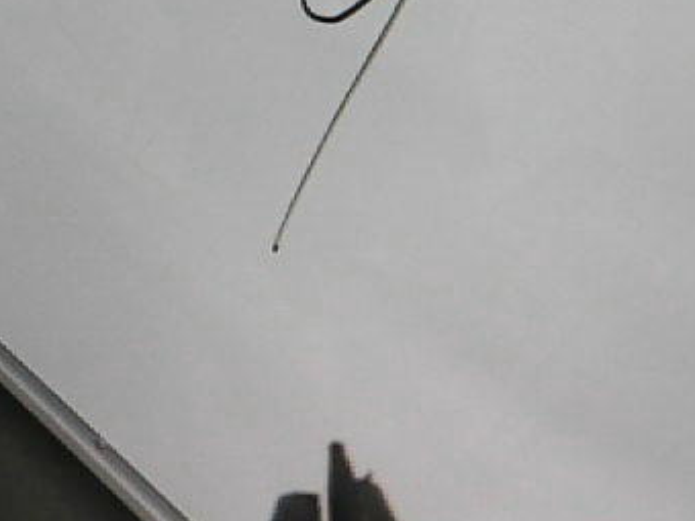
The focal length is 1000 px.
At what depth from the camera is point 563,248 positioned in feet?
1.165

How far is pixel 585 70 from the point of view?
348mm

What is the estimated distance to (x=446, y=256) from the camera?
1.247ft

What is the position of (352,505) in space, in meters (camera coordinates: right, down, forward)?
(0.001, 0.027, 0.109)

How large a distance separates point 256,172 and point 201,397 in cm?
10.7

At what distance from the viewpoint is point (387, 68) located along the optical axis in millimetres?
389

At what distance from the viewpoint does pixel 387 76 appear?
0.389m

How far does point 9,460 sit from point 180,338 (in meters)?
0.889

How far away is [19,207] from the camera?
0.511 meters

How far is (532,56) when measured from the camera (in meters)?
0.358

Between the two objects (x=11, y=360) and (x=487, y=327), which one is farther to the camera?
(x=11, y=360)

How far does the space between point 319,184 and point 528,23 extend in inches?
4.10

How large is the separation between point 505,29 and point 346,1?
6.9 centimetres

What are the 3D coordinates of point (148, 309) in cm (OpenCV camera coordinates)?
(-9.4, 2.3, 46.9)

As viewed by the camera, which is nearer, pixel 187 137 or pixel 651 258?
pixel 651 258

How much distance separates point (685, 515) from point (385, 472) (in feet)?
0.382

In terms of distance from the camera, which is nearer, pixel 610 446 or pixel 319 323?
pixel 610 446

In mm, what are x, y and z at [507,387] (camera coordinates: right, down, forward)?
(59, 46, 370)

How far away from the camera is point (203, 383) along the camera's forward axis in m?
0.453

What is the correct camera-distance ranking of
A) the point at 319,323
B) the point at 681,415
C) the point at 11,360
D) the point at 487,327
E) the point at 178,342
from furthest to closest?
the point at 11,360 > the point at 178,342 > the point at 319,323 > the point at 487,327 > the point at 681,415

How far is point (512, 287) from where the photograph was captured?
366 mm

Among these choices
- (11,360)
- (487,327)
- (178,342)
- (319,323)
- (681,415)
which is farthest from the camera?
(11,360)

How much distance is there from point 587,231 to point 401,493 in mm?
128
